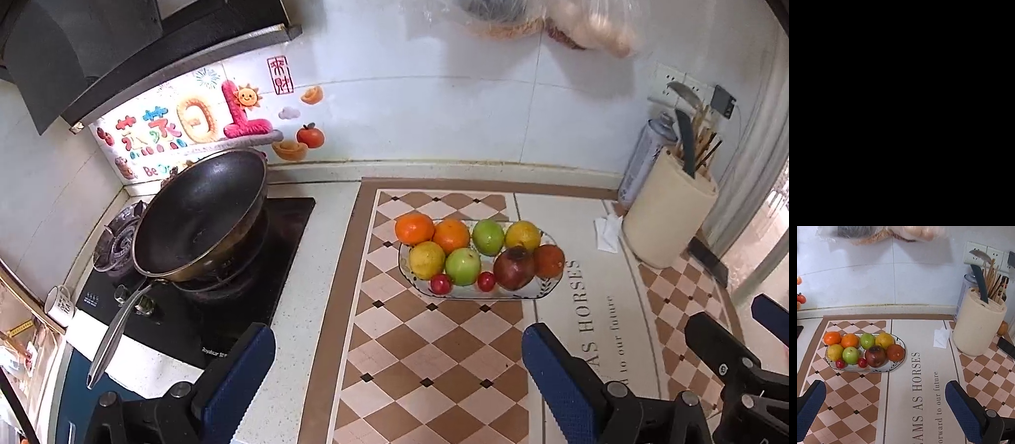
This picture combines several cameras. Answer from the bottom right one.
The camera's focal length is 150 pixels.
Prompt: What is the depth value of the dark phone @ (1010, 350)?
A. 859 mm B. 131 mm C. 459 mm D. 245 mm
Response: C

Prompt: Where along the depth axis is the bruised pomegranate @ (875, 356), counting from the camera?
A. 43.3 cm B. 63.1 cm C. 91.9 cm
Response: A

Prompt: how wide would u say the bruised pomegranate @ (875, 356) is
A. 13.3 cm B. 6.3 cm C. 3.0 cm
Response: B

